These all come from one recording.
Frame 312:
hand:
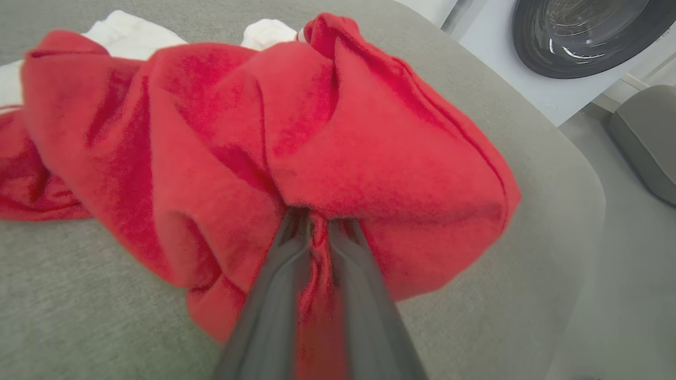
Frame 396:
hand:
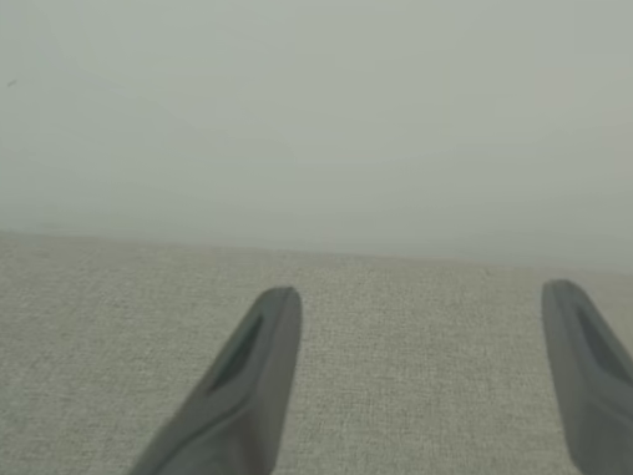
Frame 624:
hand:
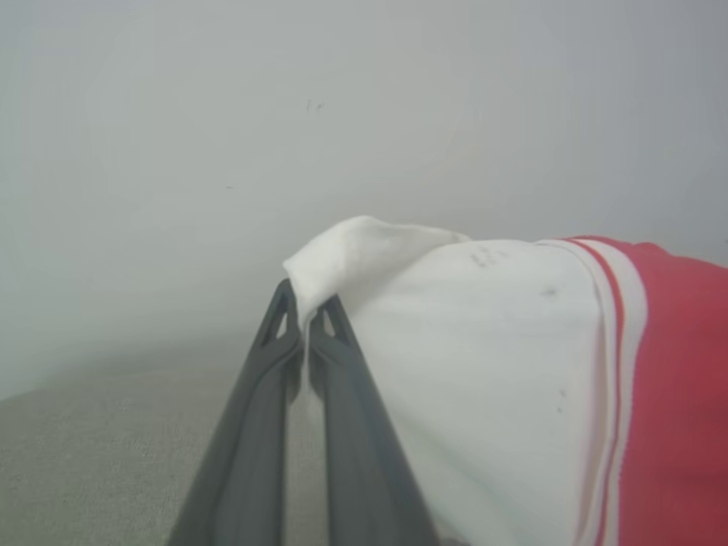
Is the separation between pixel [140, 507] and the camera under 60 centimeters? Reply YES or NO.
YES
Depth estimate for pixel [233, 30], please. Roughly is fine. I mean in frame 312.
Approximately 25 centimeters.
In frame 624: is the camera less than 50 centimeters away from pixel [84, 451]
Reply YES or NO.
YES
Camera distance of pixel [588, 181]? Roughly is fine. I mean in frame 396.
I'd say 52 centimeters.
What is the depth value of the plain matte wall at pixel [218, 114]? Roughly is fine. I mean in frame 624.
Close to 40 centimeters.
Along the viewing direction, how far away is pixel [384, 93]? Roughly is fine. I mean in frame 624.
It's about 42 centimeters away.
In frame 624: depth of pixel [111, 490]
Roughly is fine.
Somewhere near 29 centimeters.
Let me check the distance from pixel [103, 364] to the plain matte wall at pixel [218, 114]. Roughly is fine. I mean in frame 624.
Looks like 46 centimeters.
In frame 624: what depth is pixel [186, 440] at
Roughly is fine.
33 centimeters or so.
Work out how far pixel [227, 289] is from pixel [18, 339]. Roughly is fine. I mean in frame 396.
I get 10 centimeters.
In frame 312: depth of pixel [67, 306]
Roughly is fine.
Close to 11 centimeters.
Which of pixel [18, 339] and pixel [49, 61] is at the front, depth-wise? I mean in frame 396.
Pretty sure it's pixel [18, 339].
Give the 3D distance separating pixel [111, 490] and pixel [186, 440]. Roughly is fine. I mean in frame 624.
It comes to 7 centimeters.
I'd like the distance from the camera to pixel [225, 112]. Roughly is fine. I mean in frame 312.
It's about 11 centimeters away.
